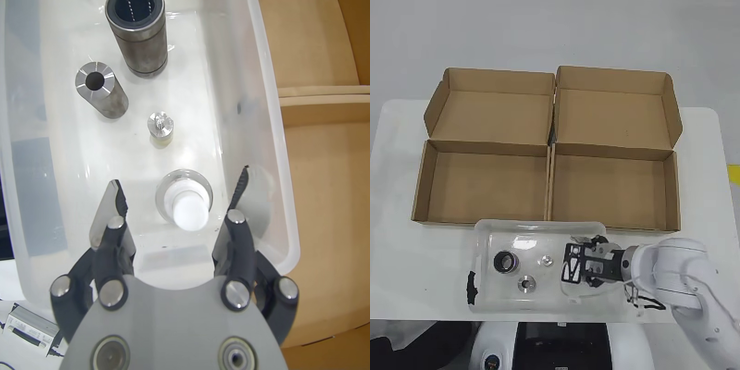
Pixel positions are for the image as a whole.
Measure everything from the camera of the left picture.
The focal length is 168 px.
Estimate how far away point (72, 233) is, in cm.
20.3
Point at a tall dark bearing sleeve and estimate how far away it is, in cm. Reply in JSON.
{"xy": [137, 39], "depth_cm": 14.3}
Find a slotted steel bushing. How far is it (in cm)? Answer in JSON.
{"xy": [102, 89], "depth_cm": 15.4}
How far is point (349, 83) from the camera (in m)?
0.21
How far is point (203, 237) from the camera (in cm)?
20.4
